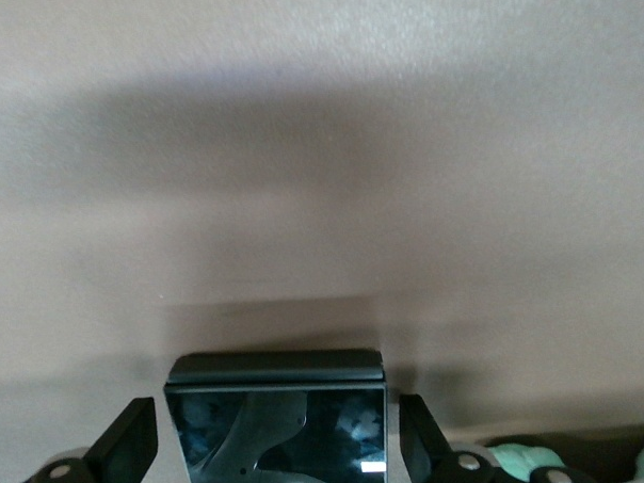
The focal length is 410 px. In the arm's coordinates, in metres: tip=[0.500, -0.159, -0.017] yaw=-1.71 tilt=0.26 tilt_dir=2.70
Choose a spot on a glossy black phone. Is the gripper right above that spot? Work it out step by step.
Glossy black phone: pixel (212, 438)
Going straight down, the gripper lands at: (278, 403)
Gap right in the image ≈ -0.019 m
Gap up in the image ≈ 0.006 m (measured in the arm's xy plane; from this camera angle, the point appears below the landing spot)
Image right, in the arm's axes = (cos(yaw), sin(yaw)) = (cos(-1.71), sin(-1.71)) = (-0.139, -0.990)
Image up, in the arm's axes = (-sin(yaw), cos(yaw)) = (0.990, -0.139)
Move = gap right × image right + gap up × image up = -0.019 × (-0.139, -0.990) + 0.006 × (0.990, -0.139) = (0.009, 0.018) m
Goal = tip + move = (0.500, -0.159) + (0.009, 0.018) = (0.509, -0.141) m
Length of the move = √(0.009² + 0.018²) = 0.02012 m
Lined up (within 0.02 m)? 0.02012 ≥ 0.02, so no
